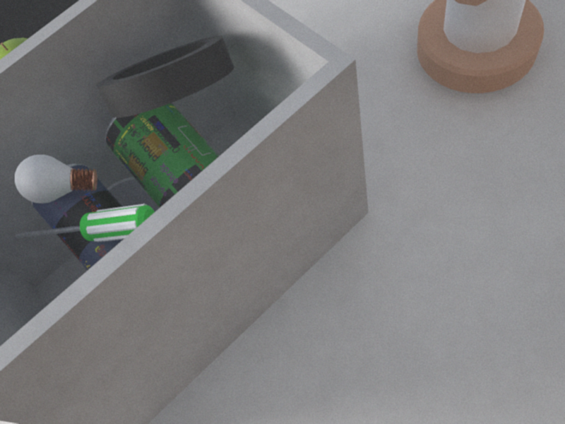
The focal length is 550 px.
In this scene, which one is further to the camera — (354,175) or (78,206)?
(354,175)

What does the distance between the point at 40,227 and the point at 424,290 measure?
0.357 metres

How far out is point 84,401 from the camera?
1.245 feet

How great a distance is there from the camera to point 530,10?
0.566 metres

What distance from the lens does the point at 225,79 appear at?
547mm

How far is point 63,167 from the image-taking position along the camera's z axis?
0.404 meters

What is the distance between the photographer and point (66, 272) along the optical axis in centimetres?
56.4

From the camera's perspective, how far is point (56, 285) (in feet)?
1.836

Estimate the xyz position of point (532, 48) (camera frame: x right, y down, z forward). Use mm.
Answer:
(246, -161, 545)

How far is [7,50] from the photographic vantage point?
0.631 metres

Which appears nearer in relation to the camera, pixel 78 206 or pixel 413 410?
pixel 78 206

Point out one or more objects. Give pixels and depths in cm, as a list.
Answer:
- screwdriver (104, 224): 39.2 cm
- bulb (51, 179): 39.6 cm

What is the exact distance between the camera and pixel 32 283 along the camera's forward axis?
21.87 inches

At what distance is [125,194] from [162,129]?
10.7cm

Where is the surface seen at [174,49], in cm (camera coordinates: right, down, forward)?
(-8.8, -13.2, 45.0)

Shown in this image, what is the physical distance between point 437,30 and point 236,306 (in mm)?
353

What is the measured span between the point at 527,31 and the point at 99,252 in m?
0.460

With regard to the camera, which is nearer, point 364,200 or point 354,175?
point 354,175
